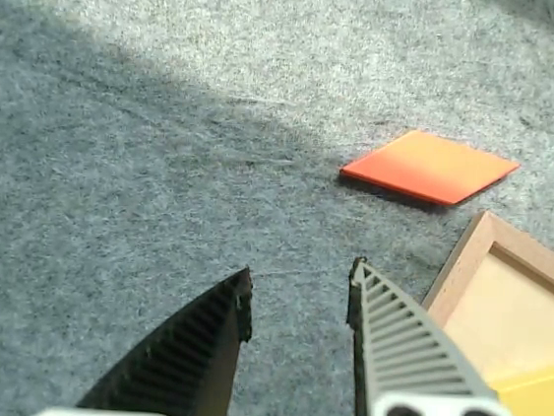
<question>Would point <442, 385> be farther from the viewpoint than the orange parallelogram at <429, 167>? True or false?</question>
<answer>False.</answer>
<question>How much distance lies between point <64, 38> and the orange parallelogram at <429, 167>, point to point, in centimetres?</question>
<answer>15.8 centimetres.</answer>
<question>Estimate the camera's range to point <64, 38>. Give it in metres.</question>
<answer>0.184 metres.</answer>
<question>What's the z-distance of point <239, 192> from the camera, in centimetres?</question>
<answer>18.5 centimetres.</answer>
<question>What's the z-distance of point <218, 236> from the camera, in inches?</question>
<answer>7.2 inches.</answer>
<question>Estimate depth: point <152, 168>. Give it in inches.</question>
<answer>7.2 inches.</answer>
